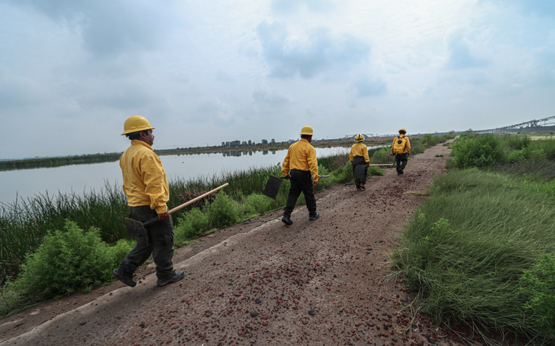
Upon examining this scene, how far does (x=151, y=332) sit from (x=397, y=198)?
634cm

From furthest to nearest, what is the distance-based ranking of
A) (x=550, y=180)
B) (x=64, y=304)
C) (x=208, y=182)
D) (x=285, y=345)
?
(x=208, y=182), (x=550, y=180), (x=64, y=304), (x=285, y=345)

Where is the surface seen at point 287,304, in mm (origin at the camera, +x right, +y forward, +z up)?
(115, 2592, -1446)

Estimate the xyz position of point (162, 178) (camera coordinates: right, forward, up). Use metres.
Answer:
(-1.48, 3.03, -0.06)

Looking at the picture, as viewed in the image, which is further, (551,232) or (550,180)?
(550,180)

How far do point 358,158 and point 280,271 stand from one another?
6036 millimetres

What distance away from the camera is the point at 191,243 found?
505 cm

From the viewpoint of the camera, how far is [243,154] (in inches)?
1993

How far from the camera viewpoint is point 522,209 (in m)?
3.67

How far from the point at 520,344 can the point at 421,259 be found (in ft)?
3.37

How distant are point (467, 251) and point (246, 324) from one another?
104 inches

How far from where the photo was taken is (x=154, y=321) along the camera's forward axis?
2.46 m

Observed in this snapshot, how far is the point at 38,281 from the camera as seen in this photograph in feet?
10.6

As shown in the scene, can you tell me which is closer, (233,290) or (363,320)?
(363,320)

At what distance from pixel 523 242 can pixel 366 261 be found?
5.73 ft

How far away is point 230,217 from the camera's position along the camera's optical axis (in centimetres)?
622

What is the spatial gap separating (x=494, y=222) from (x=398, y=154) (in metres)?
7.61

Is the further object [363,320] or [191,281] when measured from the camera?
[191,281]

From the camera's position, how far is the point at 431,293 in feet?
7.88

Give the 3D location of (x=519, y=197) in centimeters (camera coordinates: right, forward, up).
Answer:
(451, 439, -46)

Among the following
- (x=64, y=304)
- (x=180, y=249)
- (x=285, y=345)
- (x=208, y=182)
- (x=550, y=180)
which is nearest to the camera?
(x=285, y=345)

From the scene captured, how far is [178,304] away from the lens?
2.73 meters

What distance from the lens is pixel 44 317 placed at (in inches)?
113
